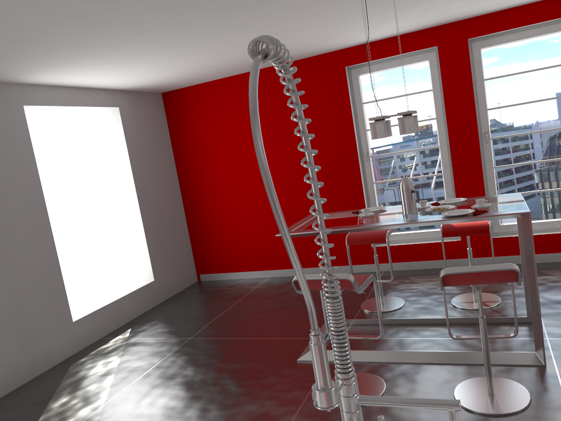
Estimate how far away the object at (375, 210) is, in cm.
396.4
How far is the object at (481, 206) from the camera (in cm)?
334.4
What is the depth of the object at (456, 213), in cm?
323.1
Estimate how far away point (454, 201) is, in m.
3.720
